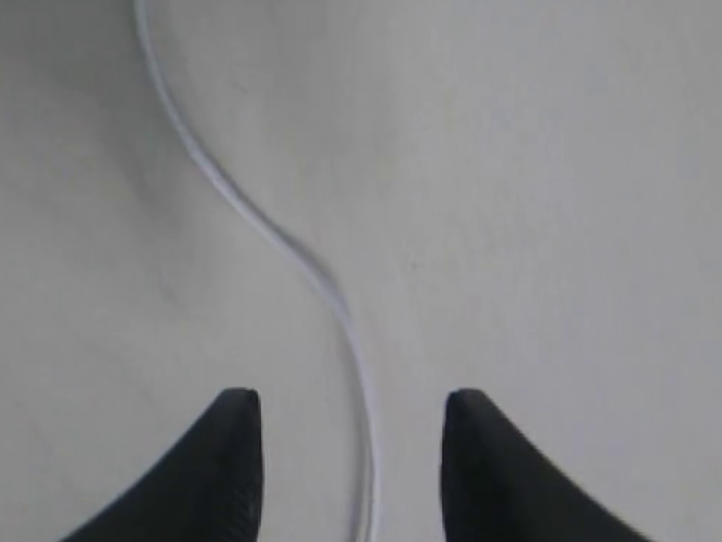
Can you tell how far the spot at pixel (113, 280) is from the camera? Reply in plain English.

The z-distance from the camera to the spot at pixel (113, 280) is 14.6 centimetres.

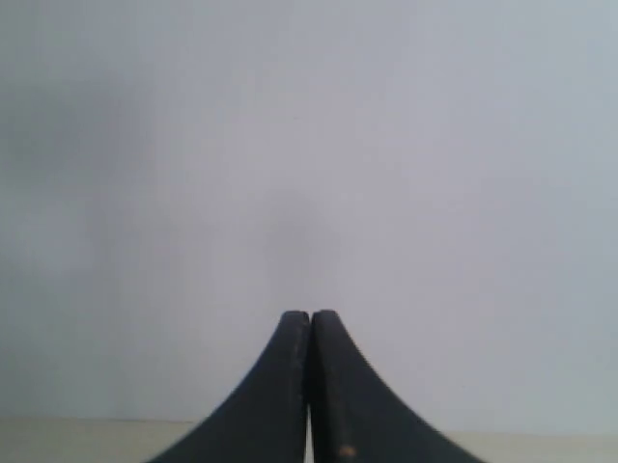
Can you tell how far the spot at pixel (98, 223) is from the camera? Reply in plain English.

The z-distance from the camera to the spot at pixel (98, 223) is 83.3 centimetres.

